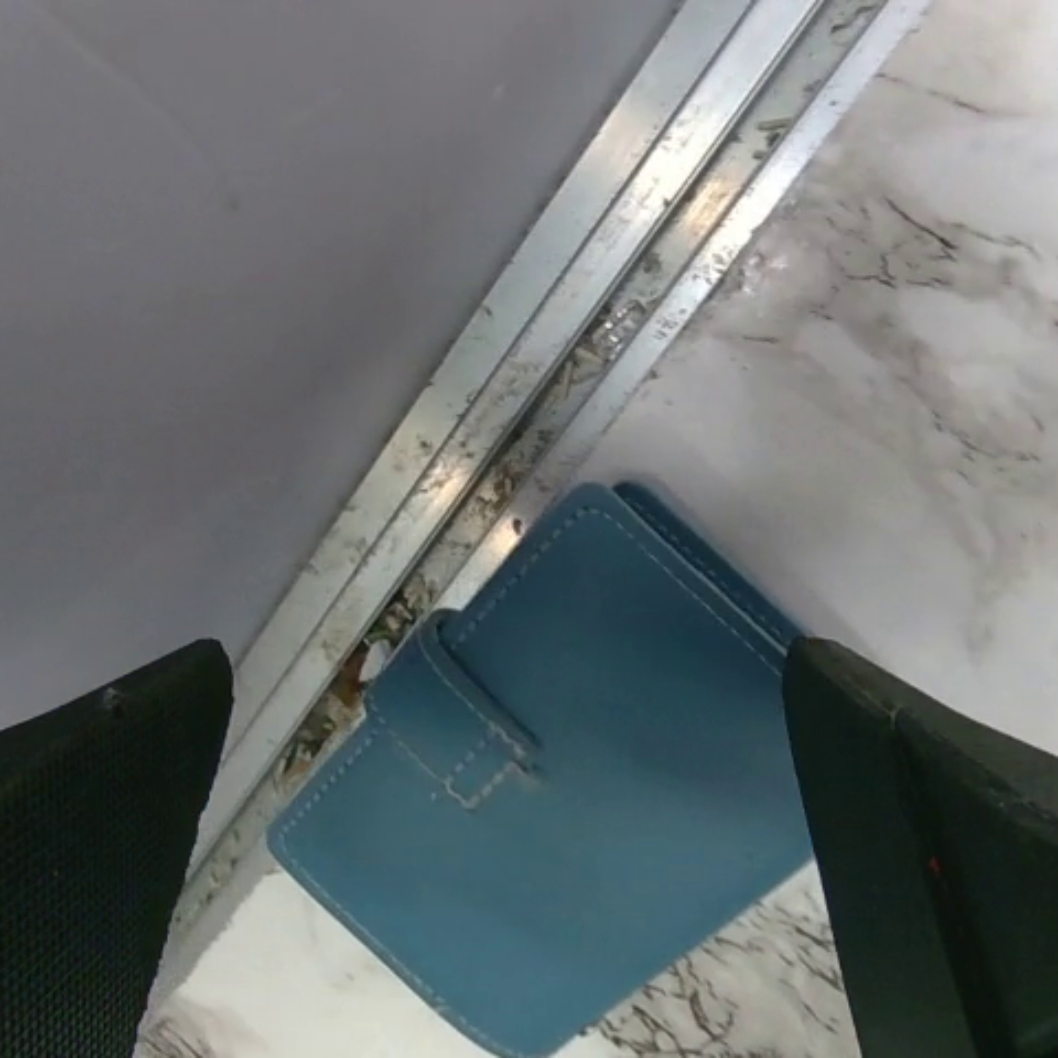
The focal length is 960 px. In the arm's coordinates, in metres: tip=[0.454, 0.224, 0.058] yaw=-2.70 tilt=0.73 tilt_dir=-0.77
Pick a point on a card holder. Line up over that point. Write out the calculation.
Card holder: pixel (558, 818)
Where the gripper would land: (538, 631)
Offset right in the picture: about 0.003 m
Offset up in the picture: about -0.037 m
Picture right, in the arm's axes = (cos(yaw), sin(yaw)) = (cos(-2.70), sin(-2.70)) = (-0.904, -0.427)
Picture up, in the arm's axes = (-sin(yaw), cos(yaw)) = (0.427, -0.904)
Move = offset right * picture right + offset up * picture up = 0.003 * (-0.904, -0.427) + (-0.037) * (0.427, -0.904) = (-0.019, 0.032) m
New position = tip + move = (0.454, 0.224) + (-0.019, 0.032) = (0.435, 0.256) m
Distance to move = sqrt((-0.019)^2 + 0.032^2) = 0.037 m
Already lined up (within 0.02 m)? 0.037 >= 0.02, so no
